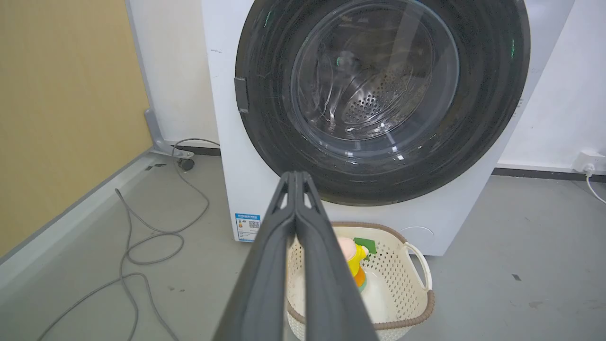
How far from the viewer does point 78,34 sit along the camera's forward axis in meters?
0.685

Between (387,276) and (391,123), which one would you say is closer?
(391,123)

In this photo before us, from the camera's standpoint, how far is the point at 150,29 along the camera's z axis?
0.906 m

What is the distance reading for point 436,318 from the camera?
1.792 ft

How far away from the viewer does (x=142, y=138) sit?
101.7 centimetres

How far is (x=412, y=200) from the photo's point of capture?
55.9cm

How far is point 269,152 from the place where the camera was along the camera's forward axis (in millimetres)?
484

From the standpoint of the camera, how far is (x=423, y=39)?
39.7cm

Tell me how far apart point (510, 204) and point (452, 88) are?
31.57 inches

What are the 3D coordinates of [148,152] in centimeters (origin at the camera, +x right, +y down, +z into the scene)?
(-72.3, -5.9, 108.8)

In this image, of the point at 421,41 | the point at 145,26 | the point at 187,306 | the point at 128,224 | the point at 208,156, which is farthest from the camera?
the point at 208,156

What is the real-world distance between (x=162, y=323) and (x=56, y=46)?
0.818 m

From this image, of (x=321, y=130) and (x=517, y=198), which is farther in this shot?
(x=517, y=198)

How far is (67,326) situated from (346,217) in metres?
0.711

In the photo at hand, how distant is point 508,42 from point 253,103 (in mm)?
427

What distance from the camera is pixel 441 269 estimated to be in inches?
26.10

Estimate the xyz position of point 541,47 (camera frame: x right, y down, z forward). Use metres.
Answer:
(0.414, -0.203, 0.370)

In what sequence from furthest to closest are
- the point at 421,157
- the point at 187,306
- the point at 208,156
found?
the point at 208,156, the point at 187,306, the point at 421,157

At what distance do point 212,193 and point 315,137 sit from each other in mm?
586

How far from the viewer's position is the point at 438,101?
454 millimetres

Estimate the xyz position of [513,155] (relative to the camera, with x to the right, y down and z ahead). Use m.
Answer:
(0.988, -0.045, 1.038)

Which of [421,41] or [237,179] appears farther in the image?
[237,179]

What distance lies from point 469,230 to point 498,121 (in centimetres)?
54.7
